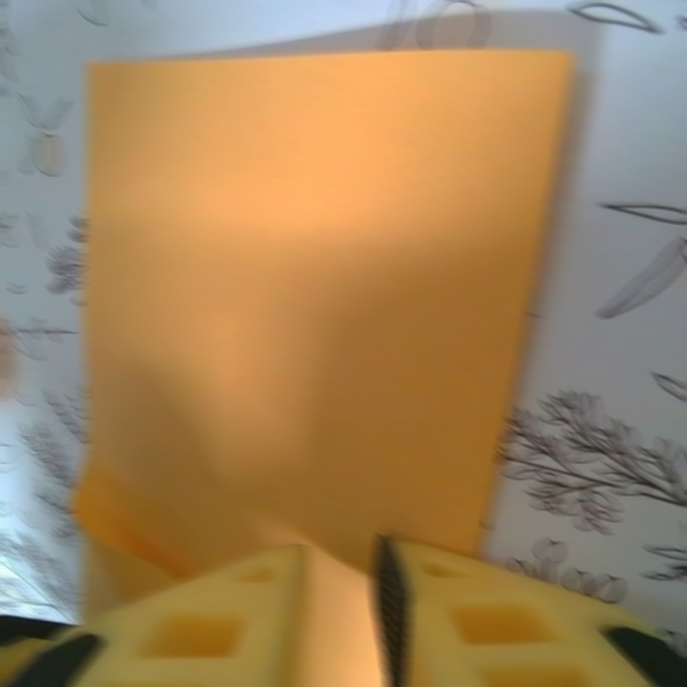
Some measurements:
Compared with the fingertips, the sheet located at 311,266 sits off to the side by 0.006 m to the left.
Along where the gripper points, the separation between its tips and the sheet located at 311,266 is 0.019 m.
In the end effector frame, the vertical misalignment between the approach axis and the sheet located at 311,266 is 0.045 m up.
